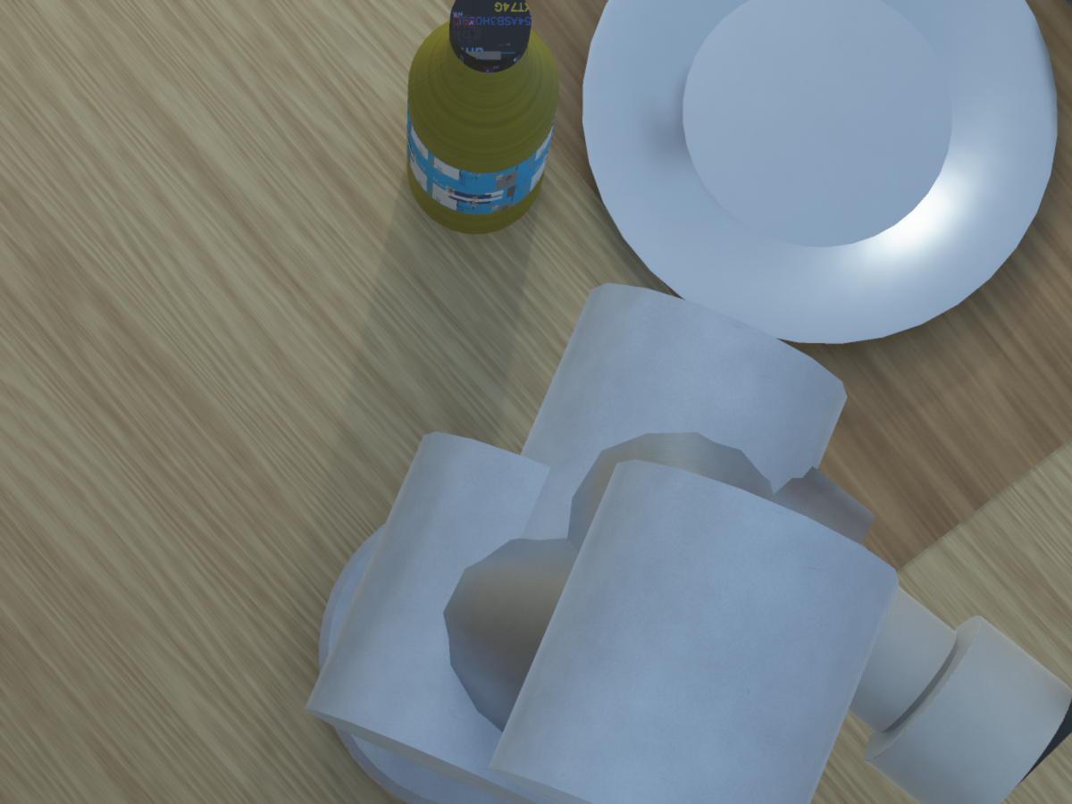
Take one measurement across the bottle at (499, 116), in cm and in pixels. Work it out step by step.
True size ≈ 5.8 cm
Endpoints: (407, 115), (553, 118)
Apparent size = √((553 − 407)² + (118 − 115)²) = 146 px
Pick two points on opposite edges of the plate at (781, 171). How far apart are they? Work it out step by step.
True size ≈ 20.0 cm
Endpoints: (592, 171), (1051, 171)
Apparent size = 1051 − 592 = 459 px
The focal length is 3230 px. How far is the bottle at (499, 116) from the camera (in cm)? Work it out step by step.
Distance from the camera = focal length × true size / apparent size = 3230 × 5.8 / 146 = 128.3 cm
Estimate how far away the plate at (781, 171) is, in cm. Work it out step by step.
Distance from the camera = focal length × true size / apparent size = 3230 × 20.0 / 459 = 140.7 cm
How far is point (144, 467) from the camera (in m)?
1.385
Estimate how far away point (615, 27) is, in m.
1.410
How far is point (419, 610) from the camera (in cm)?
117.5
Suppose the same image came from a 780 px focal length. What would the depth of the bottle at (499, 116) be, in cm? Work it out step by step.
Distance from the camera = focal length × true size / apparent size = 780 × 5.8 / 146 = 31.0 cm
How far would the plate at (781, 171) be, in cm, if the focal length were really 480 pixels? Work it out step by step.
Distance from the camera = focal length × true size / apparent size = 480 × 20.0 / 459 = 20.9 cm
